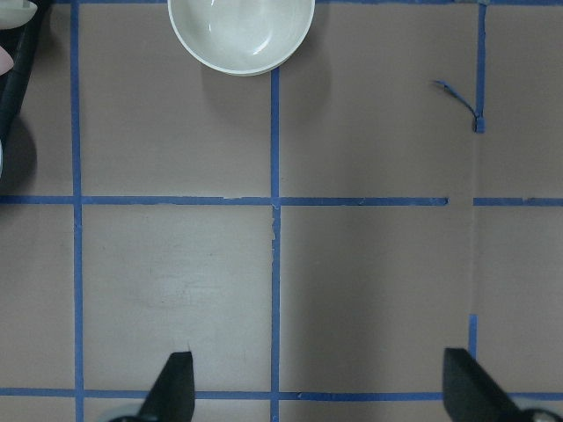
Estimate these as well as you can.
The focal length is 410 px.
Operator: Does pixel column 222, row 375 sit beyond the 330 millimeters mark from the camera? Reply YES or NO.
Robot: YES.
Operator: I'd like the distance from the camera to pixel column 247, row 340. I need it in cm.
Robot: Somewhere near 50 centimeters.
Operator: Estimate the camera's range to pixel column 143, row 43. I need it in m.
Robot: The camera is 0.48 meters from pixel column 143, row 43.
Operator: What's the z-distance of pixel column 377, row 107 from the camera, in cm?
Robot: 49 centimeters, roughly.
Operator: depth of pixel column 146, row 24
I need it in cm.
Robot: 48 centimeters from the camera.
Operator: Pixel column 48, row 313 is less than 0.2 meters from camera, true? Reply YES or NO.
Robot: NO.
